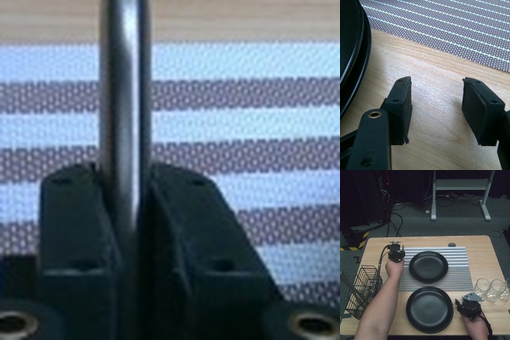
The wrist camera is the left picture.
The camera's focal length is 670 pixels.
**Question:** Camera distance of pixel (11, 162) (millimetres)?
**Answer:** 179 millimetres, roughly.

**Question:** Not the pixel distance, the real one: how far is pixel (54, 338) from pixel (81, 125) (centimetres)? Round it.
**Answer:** Roughly 13 centimetres.

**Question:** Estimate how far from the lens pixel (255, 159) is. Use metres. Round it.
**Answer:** I'd say 0.20 metres.

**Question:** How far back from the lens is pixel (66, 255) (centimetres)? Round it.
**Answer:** Its depth is about 8 centimetres.

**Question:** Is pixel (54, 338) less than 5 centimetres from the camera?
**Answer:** Nope.

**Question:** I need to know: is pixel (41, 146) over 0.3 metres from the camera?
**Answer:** Nope.

